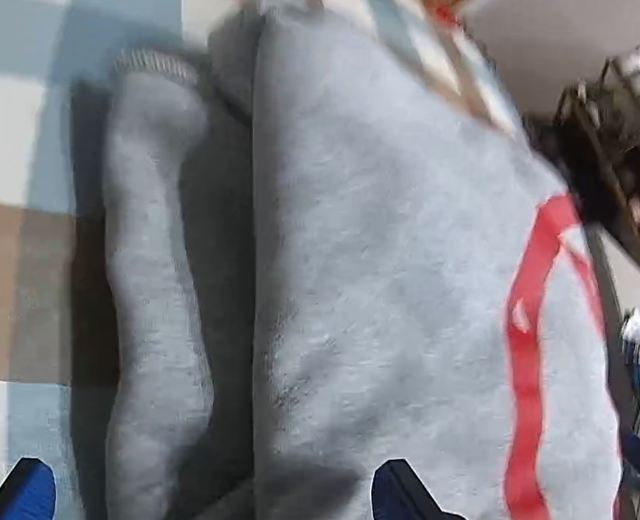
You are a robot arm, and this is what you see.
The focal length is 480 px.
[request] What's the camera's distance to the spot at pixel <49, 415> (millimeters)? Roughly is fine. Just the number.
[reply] 139
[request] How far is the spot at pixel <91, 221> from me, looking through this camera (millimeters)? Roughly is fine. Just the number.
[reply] 179
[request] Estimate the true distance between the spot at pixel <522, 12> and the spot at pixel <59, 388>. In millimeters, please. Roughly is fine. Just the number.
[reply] 2359
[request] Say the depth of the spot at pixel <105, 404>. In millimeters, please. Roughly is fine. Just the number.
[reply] 154
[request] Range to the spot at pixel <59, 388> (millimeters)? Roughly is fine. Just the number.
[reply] 146
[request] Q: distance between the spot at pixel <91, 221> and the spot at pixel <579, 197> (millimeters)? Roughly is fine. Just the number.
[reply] 1672
